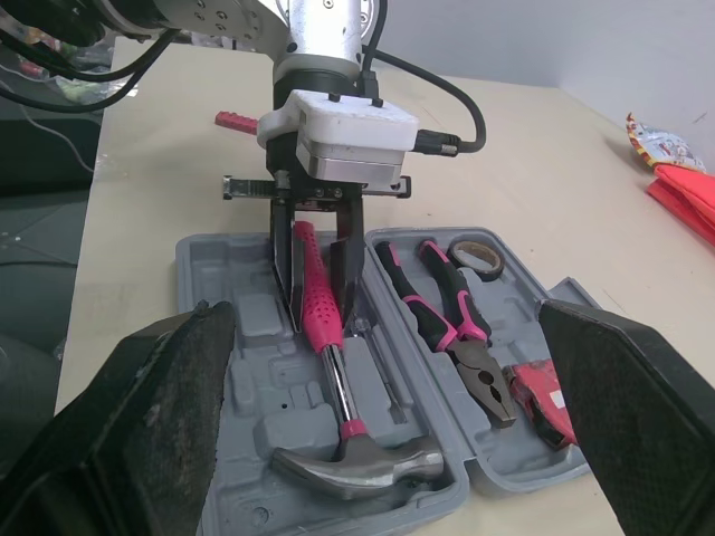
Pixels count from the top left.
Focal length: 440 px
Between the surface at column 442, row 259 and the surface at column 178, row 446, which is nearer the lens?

the surface at column 178, row 446

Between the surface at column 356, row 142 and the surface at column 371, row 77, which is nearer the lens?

the surface at column 356, row 142

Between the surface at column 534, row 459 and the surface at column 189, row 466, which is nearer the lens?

the surface at column 189, row 466

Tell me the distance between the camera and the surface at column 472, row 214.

0.414 m

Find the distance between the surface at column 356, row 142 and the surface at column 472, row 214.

0.265 m

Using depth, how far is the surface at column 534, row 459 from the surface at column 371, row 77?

0.229 m

